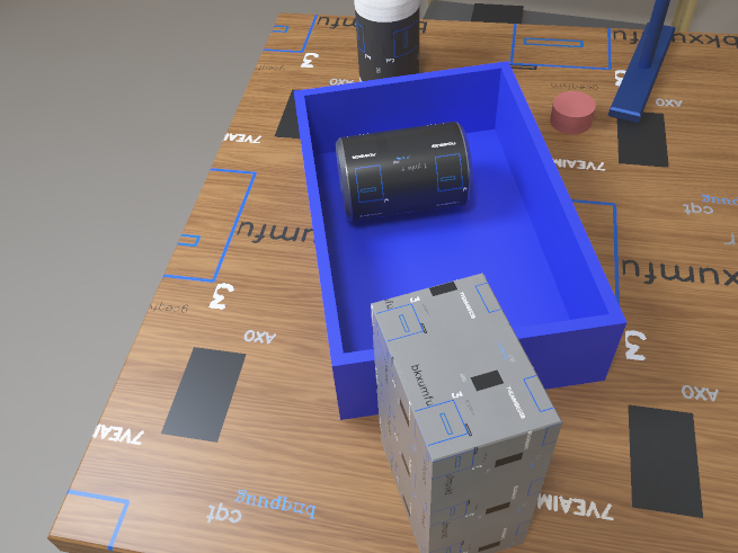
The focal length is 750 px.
A string stretched from pixel (535, 464) to the can at (405, 170) would measure 30.1 centimetres.
A string stretched from pixel (132, 73) to the box at (461, 418) would measure 183.3 centimetres.
A string stretched from the cylinder at (572, 113) to pixel (195, 339) would measure 41.5 centimetres.
A string stretched from pixel (494, 264) to pixel (205, 356) would measure 25.2 centimetres.
A string stretched from pixel (186, 253) to pixel (403, 224) would measure 19.7 centimetres.
The cylinder at (572, 113) lies at roughly 72.8 centimetres from the camera.
Seen from the camera, the can at (405, 170) lies at a depth of 62.5 centimetres.
